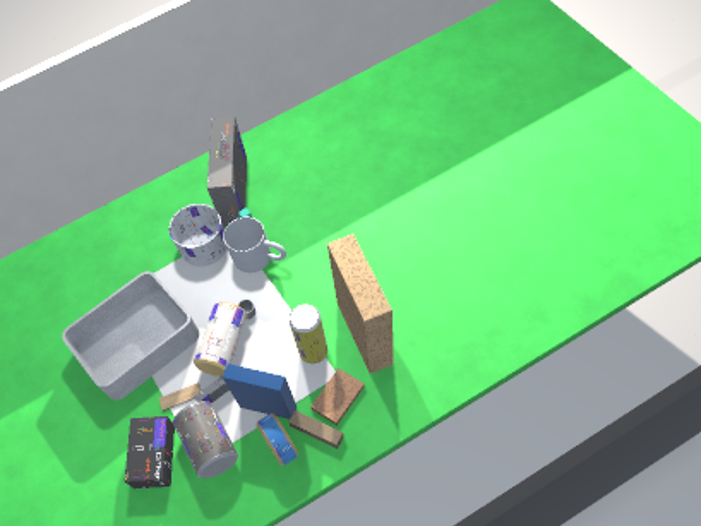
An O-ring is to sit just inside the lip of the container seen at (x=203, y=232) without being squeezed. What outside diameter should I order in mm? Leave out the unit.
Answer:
96
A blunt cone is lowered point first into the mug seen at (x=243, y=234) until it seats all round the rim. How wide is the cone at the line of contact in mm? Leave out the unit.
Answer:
75
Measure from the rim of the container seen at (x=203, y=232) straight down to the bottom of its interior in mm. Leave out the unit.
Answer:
65
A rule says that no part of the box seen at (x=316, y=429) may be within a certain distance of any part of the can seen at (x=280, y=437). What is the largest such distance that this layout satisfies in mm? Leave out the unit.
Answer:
14
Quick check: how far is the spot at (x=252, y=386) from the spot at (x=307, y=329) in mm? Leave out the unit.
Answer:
128
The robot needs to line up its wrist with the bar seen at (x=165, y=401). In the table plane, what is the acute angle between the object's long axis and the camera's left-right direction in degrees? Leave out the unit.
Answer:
22
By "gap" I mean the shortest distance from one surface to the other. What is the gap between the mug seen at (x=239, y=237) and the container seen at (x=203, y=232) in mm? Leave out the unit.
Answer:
15
